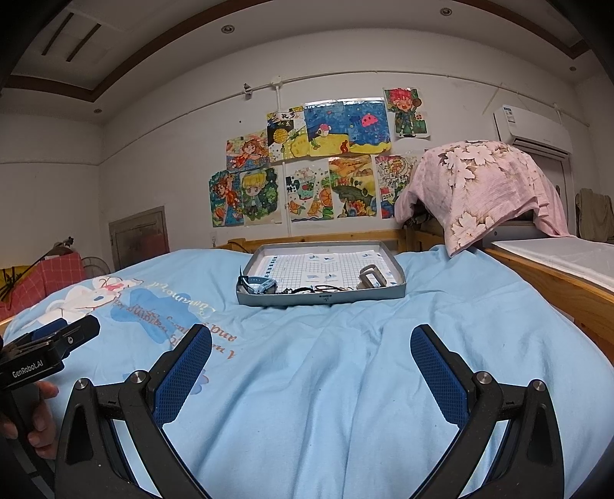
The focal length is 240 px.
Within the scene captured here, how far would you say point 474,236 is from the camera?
462 millimetres

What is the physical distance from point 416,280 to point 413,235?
822mm

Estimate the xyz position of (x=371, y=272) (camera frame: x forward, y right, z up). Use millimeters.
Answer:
(445, 121, -26)

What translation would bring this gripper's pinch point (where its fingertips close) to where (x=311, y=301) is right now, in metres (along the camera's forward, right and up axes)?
(0.325, 0.004, -0.046)

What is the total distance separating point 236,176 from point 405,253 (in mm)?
1200

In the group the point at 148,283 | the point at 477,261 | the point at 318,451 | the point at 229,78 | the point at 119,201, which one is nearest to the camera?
the point at 318,451

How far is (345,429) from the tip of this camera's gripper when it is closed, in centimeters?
11.8

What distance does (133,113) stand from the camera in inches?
58.44

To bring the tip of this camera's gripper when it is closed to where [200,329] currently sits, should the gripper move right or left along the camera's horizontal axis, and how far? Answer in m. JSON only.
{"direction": "left", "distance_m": 0.050}

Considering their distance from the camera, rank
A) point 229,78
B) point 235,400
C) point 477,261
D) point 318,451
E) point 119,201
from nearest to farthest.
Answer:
point 318,451, point 235,400, point 477,261, point 229,78, point 119,201

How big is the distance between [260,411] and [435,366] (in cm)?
16.6

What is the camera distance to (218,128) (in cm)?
137.7

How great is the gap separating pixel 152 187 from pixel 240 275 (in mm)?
1652

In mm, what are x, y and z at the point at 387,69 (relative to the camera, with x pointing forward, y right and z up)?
(1092, 508, 1225)

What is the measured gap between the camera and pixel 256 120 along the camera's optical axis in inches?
52.09

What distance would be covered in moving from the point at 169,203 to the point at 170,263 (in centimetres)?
125.6

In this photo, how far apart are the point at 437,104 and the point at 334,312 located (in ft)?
4.858

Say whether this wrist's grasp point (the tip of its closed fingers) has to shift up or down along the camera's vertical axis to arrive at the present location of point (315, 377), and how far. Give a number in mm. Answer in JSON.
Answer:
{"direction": "down", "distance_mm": 87}

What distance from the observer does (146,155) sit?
152.8 centimetres

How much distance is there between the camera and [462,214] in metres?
0.493

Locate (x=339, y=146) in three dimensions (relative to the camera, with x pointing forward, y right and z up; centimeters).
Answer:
(127.0, 18.3, 66.3)

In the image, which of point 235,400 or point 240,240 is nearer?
point 235,400

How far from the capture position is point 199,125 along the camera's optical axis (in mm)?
1398

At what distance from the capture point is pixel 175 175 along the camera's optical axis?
1.504m

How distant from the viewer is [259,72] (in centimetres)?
124.2

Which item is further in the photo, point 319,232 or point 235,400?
point 319,232
